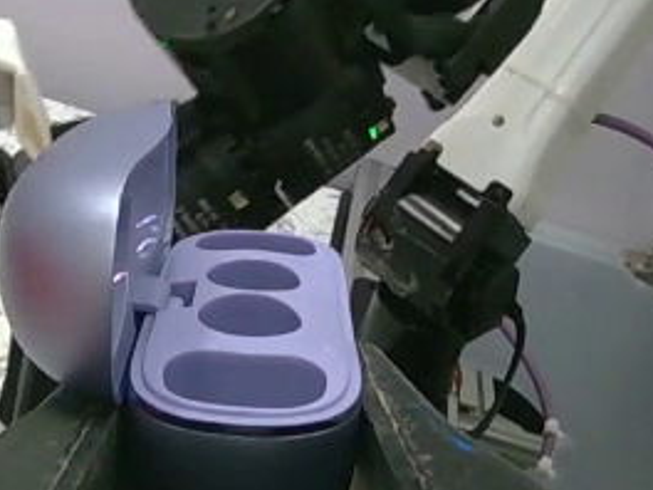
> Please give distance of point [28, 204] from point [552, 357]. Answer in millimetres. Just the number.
623
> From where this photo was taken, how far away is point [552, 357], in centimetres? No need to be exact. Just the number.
70
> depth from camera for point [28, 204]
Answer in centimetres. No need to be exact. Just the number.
11
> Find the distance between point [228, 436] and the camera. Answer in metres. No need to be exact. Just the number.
0.10
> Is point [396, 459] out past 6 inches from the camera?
No.
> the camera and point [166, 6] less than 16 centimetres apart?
No.
